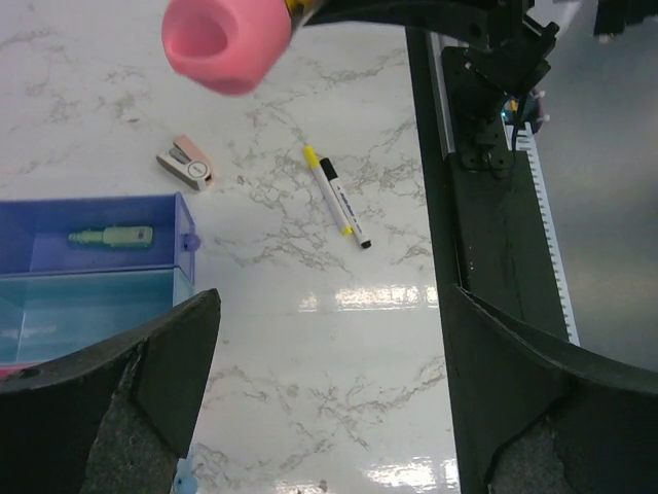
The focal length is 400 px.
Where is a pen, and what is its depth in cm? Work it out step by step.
Location: (312, 159)
Edge pixels: (305, 146), (348, 234)
Span in pixels = sqrt((348 - 305)^2 + (234 - 146)^2) = 98 px
Actual span ≈ 12.3 cm
Distance = focal length * actual span / span in pixels = 400 * 12.3 / 98 = 50.2 cm
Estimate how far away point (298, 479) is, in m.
0.387
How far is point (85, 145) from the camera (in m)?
0.467
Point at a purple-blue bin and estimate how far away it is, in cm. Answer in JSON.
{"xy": [35, 226], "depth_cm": 41.1}
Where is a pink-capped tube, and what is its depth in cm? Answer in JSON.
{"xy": [222, 43], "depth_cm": 14.6}
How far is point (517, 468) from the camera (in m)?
0.090
